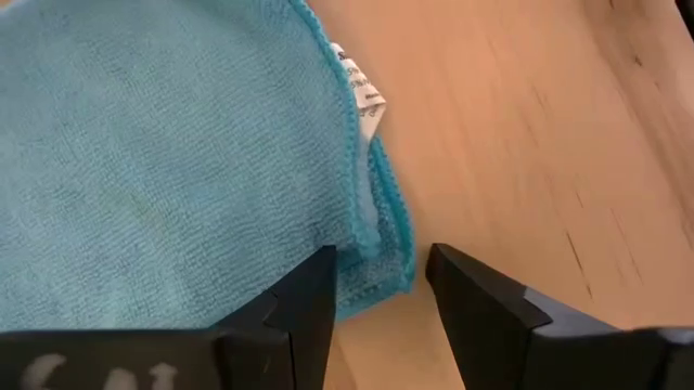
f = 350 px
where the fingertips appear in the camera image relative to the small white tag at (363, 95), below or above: below
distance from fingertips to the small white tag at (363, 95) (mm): 51
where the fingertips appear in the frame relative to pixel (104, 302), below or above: above
